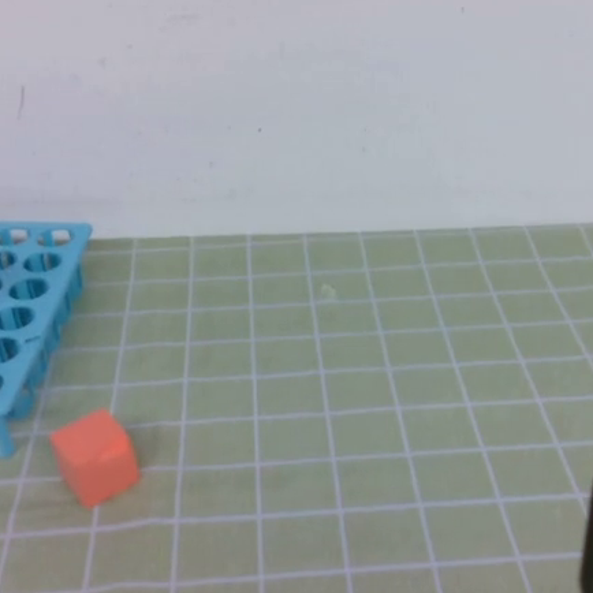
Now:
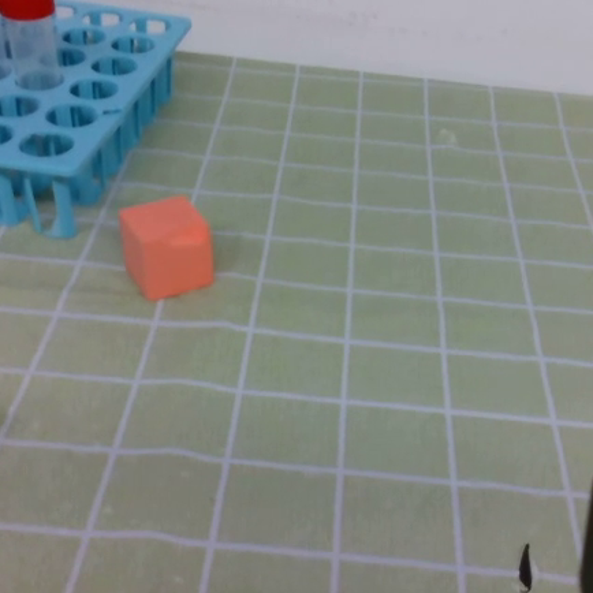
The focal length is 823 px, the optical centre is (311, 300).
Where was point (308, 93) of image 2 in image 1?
[203, 265]
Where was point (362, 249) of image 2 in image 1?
[265, 420]
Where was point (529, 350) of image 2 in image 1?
[409, 497]
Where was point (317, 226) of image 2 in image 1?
[224, 403]
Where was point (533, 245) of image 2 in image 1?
[407, 390]
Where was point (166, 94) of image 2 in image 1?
[78, 290]
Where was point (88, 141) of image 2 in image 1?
[15, 376]
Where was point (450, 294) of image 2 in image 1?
[341, 452]
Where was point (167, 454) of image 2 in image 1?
out of view
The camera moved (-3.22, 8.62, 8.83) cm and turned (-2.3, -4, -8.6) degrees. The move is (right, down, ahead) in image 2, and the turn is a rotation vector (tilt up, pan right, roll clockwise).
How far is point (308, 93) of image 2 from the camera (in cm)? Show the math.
Match in image 1: (203, 265)
Lens distortion: small
With the camera's turn undone = (203, 265) rotated by (2.3, 4, 8.6) degrees = (269, 221)
Disparity in y = 221 - 93 = 128 px
Pixels from centre = 221 - 300 = -79 px
Depth = (focal length × move down - pixels from centre × move ahead) / disparity = (823 × 8.62 - (-79) × 8.83) / 128 = (7094.26 - (-697.57)) / 128 = 7791.83 / 128 = 60.9 cm
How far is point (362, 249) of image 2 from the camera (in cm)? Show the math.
Match in image 1: (265, 420)
Lens distortion: small
With the camera's turn undone = (265, 420) rotated by (2.3, 4, 8.6) degrees = (308, 382)
Disparity in y = 382 - 249 = 133 px
Pixels from centre = 382 - 300 = 82 px
Depth = (focal length × move down - pixels from centre × move ahead) / disparity = (823 × 8.62 - 82 × 8.83) / 133 = (7094.26 - 724.06) / 133 = 6370.2 / 133 = 47.9 cm
